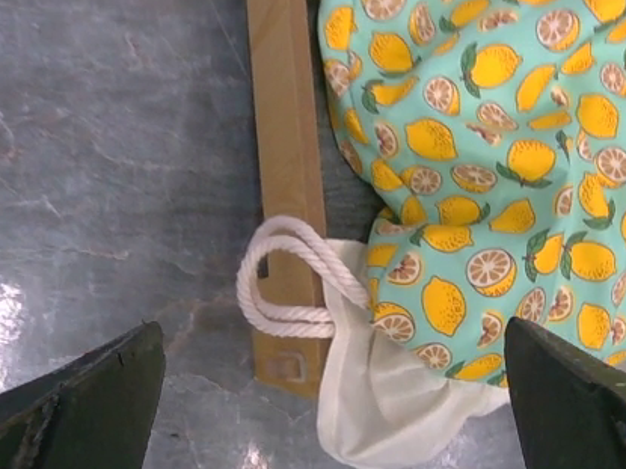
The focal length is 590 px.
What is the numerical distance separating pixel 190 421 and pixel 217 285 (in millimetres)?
81

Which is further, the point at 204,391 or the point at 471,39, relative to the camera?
the point at 204,391

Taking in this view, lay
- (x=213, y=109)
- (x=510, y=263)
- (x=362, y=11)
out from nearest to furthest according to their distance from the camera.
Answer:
(x=510, y=263), (x=362, y=11), (x=213, y=109)

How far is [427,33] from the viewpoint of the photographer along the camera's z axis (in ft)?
0.919

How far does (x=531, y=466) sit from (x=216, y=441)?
0.256 m

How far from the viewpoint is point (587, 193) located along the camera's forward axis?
0.274m

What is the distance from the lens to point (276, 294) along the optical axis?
0.299 meters

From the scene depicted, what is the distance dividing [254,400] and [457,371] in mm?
152

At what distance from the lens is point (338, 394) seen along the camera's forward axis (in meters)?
0.264

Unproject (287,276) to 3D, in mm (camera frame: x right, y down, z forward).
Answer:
(-12, 21, 289)

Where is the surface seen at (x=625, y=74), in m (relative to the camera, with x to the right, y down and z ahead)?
(0.162, -0.083, 0.301)

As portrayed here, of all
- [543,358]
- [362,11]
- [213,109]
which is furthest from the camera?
[213,109]

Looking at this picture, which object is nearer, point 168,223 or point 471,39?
point 471,39

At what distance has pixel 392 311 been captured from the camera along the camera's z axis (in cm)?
23.8

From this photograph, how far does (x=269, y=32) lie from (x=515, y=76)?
0.405 feet

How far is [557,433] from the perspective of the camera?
11.0 cm

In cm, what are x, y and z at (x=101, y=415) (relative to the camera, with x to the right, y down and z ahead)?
(-4.0, 3.4, 11.1)

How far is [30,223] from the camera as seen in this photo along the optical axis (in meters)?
0.330

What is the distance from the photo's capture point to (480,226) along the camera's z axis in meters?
0.261

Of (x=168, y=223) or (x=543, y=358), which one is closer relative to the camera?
(x=543, y=358)

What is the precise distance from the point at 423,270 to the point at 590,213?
0.308 feet

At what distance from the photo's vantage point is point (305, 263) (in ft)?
0.891

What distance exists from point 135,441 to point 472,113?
0.204 metres
